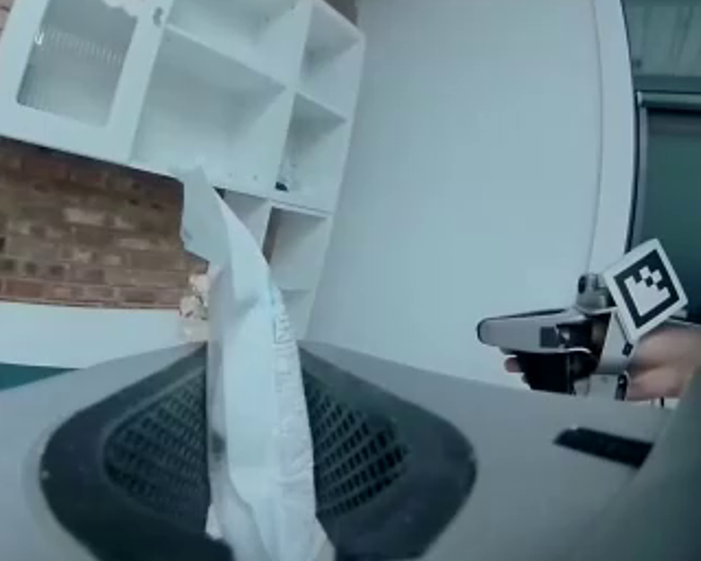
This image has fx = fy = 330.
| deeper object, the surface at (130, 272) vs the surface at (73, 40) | the surface at (130, 272) |
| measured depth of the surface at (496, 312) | 114.5 cm |
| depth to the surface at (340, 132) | 104.7 cm |
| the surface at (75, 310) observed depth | 74.4 cm |
